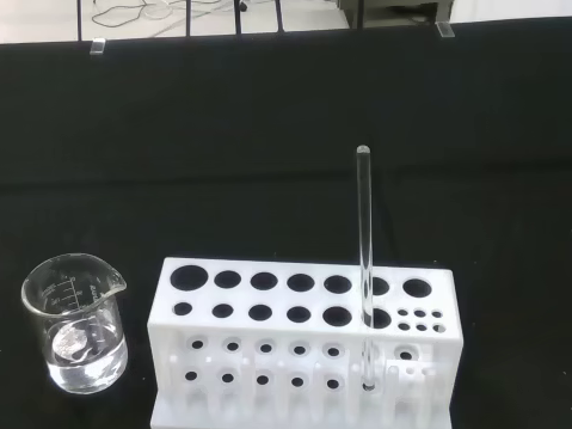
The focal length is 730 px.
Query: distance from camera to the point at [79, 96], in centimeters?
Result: Depth: 93.0 cm.
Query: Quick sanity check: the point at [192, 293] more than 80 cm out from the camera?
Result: No.
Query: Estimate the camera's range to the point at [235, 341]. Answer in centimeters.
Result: Somewhere near 53.9 cm.
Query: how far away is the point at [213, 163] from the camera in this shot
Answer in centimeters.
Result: Somewhere near 82.2 cm.
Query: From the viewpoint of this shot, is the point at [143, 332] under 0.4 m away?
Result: No.
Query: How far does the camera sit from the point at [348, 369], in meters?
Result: It's roughly 0.532 m from the lens.
